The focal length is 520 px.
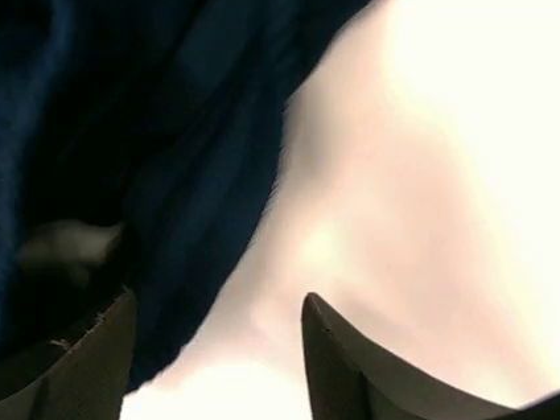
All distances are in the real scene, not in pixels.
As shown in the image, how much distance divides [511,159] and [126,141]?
0.133 meters

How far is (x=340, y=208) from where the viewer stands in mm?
190

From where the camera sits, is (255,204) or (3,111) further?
(255,204)

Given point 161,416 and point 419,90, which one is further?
point 161,416

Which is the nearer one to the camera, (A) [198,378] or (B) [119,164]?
(B) [119,164]

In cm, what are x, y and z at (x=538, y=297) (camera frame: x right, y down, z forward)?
(9.4, 3.2, 19.4)

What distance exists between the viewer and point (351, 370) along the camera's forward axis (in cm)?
8.8

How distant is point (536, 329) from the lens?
0.646ft

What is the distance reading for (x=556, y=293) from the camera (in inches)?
7.62

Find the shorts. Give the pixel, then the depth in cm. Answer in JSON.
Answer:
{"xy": [41, 122], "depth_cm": 14.9}

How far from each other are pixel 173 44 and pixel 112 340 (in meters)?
0.104

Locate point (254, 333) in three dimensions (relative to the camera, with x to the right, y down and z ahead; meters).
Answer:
(-0.011, 0.049, 0.202)

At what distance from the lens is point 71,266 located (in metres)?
0.179

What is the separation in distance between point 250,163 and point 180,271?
4.6 cm

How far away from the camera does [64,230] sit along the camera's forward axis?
6.92 inches

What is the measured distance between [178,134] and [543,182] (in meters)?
0.128

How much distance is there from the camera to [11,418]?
0.217ft

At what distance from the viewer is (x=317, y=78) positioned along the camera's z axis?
0.180 meters
